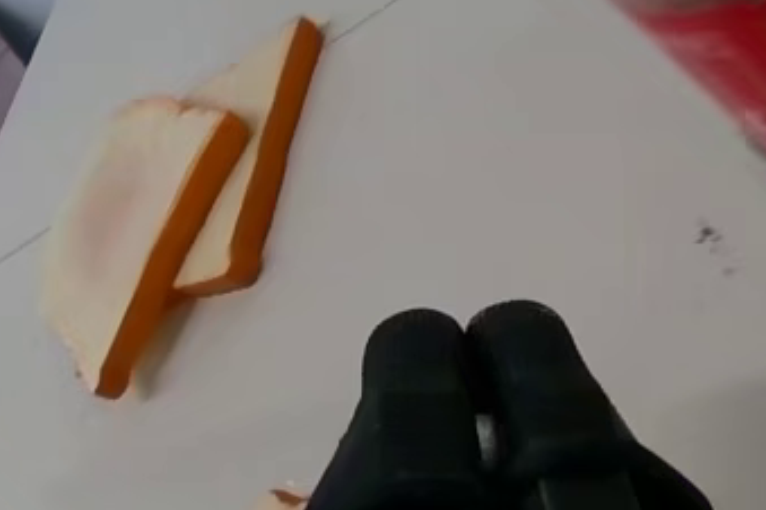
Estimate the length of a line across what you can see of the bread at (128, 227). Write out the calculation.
Physical size ~ 10.4 cm
Endpoints: (70, 348), (189, 105)
Size in pixels = sqrt((189 - 70)**2 + (348 - 105)**2) = 271 px
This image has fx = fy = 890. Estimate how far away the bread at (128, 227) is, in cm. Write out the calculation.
Depth = focal length * physical size / size in pixels = 890 * 10.4 / 271 = 34.2 cm
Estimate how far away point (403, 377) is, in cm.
8.2
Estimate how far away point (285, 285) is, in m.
0.280
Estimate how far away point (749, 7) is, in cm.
11.5
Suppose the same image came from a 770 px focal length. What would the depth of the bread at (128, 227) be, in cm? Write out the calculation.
Depth = focal length * physical size / size in pixels = 770 * 10.4 / 271 = 29.5 cm
